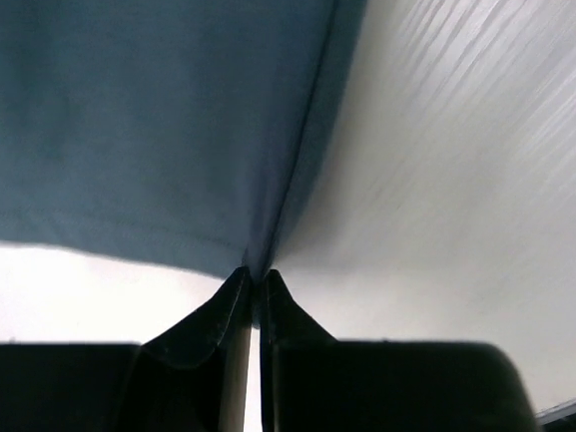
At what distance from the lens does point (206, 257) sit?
0.531 ft

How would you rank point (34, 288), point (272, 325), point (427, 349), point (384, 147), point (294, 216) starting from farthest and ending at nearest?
point (34, 288), point (294, 216), point (384, 147), point (272, 325), point (427, 349)

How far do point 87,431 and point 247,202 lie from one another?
11.2 centimetres

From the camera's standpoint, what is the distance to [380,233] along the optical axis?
0.451ft

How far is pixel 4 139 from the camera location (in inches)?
5.42

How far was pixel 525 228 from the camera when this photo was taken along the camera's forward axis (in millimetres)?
127

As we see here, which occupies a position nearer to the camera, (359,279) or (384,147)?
(384,147)

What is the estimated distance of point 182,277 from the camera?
17.3 centimetres

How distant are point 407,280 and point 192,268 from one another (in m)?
0.089

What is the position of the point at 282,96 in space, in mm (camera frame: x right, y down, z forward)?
(-2, -34, 112)

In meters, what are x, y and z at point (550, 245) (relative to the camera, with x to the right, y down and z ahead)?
(0.086, 0.010, 0.129)

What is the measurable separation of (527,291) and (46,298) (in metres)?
0.228

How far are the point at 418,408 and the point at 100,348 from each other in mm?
28

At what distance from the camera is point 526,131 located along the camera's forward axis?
0.106 m

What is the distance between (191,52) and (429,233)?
95 millimetres

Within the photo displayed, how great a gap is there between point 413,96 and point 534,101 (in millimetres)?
29

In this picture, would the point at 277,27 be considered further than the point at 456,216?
No

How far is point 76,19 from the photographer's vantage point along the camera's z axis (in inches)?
4.25

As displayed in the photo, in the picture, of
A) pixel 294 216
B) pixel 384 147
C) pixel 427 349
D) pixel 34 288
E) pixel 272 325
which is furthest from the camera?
pixel 34 288

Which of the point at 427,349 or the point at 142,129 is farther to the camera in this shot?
the point at 142,129

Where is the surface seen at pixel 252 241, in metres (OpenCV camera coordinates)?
(-0.014, 0.010, 0.150)

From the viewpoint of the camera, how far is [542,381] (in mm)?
180

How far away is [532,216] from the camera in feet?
0.404
